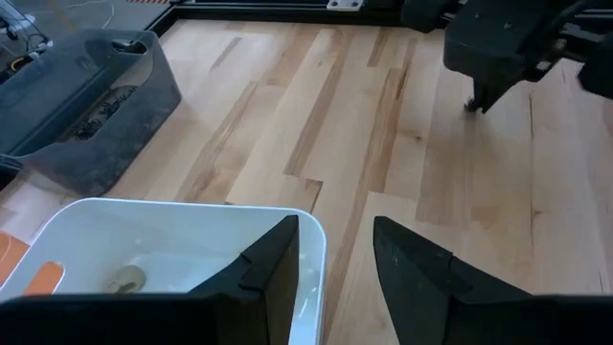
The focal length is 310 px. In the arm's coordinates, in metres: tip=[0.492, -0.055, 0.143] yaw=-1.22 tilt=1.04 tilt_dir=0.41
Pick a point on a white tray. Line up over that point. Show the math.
White tray: at (179, 239)
Spot straight below the gripper: (345, 329)
Error right in the picture: about -0.126 m
Error up in the picture: about 0.061 m
Picture right, in the arm's axes = (cos(yaw), sin(yaw)) = (cos(-1.22), sin(-1.22)) = (0.344, -0.939)
Picture up, in the arm's axes = (-sin(yaw), cos(yaw)) = (0.939, 0.344)
Move = error right * picture right + error up * picture up = -0.126 * (0.344, -0.939) + 0.061 * (0.939, 0.344) = (0.014, 0.139) m
New position = tip + move = (0.492, -0.055) + (0.014, 0.139) = (0.506, 0.084) m
Length of the move = sqrt(0.014^2 + 0.139^2) = 0.140 m
Lined up already (within 0.02 m)? 0.140 >= 0.02, so no
